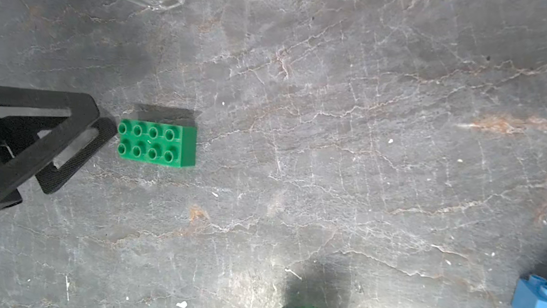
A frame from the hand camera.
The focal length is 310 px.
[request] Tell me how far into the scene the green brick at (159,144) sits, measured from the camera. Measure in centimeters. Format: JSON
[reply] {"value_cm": 25.9}
